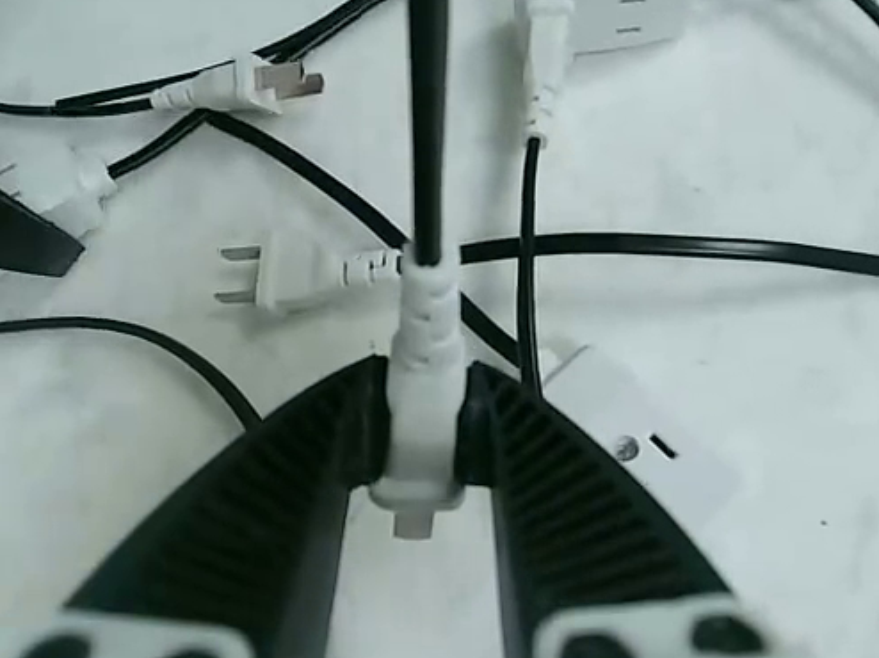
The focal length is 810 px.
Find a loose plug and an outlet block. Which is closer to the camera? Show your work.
Loose plug: at (296, 274), depth ≈ 21.7 cm
Outlet block: at (646, 433), depth ≈ 17.5 cm
Comparison: 17.5 < 21.7
Closer: outlet block
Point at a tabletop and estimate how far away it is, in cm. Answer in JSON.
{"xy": [874, 482], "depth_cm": 18.2}
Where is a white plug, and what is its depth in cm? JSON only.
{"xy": [424, 326], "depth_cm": 11.3}
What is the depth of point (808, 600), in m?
0.176
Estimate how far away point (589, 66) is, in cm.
23.8
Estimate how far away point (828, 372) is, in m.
0.193
